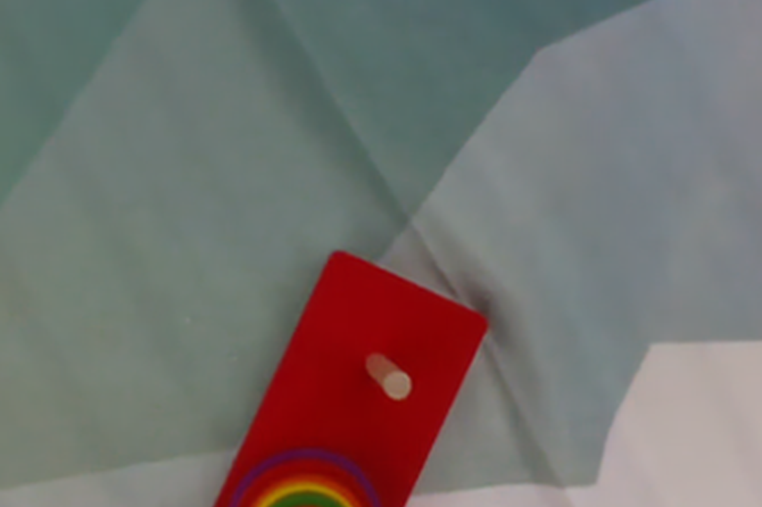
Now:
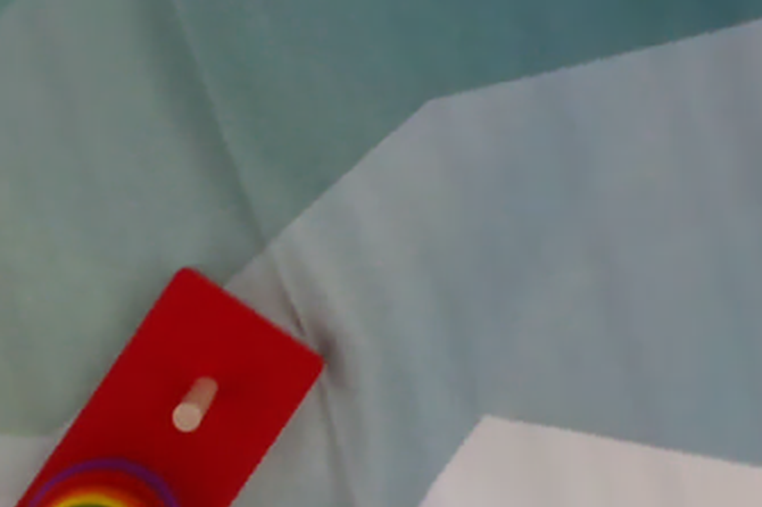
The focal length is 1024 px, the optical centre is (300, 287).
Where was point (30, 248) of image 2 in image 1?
[178, 267]
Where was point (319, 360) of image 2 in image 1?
[482, 318]
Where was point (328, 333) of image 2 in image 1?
[484, 292]
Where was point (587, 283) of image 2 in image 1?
[725, 195]
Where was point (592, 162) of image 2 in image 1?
[706, 78]
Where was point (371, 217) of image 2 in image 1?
[503, 172]
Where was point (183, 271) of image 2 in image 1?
[334, 255]
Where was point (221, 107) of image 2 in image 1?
[338, 95]
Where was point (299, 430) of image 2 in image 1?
[472, 394]
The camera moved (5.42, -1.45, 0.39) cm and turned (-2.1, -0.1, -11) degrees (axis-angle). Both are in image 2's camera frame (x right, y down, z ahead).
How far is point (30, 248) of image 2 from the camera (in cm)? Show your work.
In image 1: (178, 267)
Lens distortion: small
Without the rotation = (178, 267) rotated by (2.1, 0.1, 11) degrees = (189, 207)
Shift in x = 189 − 30 = 159 px
Pixels from centre = 189 − 300 = -111 px
Depth = (focal length × move right − pixels from centre × move ahead) / shift = (1024 × 5.42 − (-111) × 0.39) / 159 = (5550.08 − (-43.29)) / 159 = 5593.37 / 159 = 35.2 cm
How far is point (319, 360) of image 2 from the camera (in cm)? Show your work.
In image 1: (482, 318)
Lens distortion: small
Without the rotation = (482, 318) rotated by (2.1, 0.1, 11) degrees = (478, 315)
Shift in x = 478 − 319 = 159 px
Pixels from centre = 478 − 300 = 178 px
Depth = (focal length × move right − pixels from centre × move ahead) / shift = (1024 × 5.42 − 178 × 0.39) / 159 = (5550.08 − 69.42) / 159 = 5480.66 / 159 = 34.5 cm
